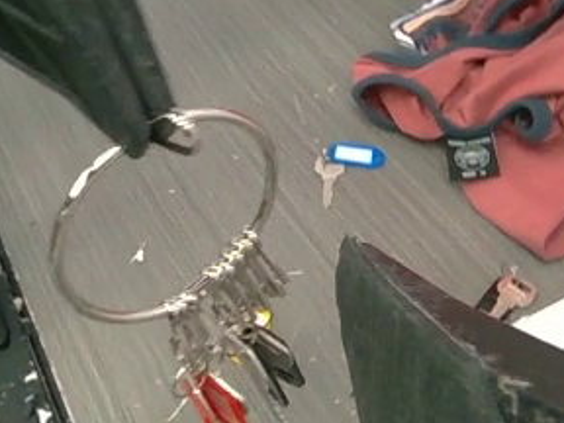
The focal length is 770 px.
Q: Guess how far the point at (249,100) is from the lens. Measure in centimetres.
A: 72.7 cm
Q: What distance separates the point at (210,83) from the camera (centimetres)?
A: 74.4 cm
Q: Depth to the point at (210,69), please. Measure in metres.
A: 0.755 m
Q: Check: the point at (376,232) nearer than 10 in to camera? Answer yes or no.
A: no
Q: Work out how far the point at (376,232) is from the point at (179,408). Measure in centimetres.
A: 20.9 cm
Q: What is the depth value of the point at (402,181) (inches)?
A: 26.0 in
